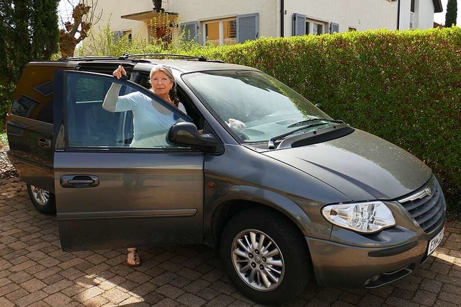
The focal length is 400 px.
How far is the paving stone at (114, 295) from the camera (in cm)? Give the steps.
Edge pixels: (104, 304), (128, 293)
Physical span ≈ 22.2 cm
Span in pixels = √((128 - 104)² + (304 - 293)²) = 26 px
Depth = focal length × physical span / span in pixels = 400 × 22.2 / 26 = 341.5 cm
